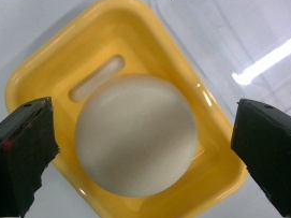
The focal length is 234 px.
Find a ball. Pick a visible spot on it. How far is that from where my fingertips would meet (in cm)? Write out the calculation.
Where the fingertips would meet: at (142, 119), depth ≈ 11.4 cm
Ball: at (135, 134), depth ≈ 12.4 cm
Ahead = object depth - fingertip depth = 12.4 - 11.4 = 1.0 cm
Right of the fingertips ≈ -0.3 cm
Down from the fingertips ≈ 0.9 cm
Total distance = sqrt(ahead^2 + right^2 + down^2) = sqrt(1.0^2 + (-0.3)^2 + 0.9^2) = 1.4 cm
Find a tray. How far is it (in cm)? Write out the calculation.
Pixel: (56, 83)
Edge pixels: (58, 33), (203, 211)
Size in the image = sqrt((203 - 58)^2 + (211 - 33)^2) = 230 px
Real size ≈ 13.2 cm
Depth = focal length * real size / size in the image = 234 * 13.2 / 230 = 13.4 cm
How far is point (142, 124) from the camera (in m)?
0.123
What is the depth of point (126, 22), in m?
0.126
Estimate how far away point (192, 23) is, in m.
0.149
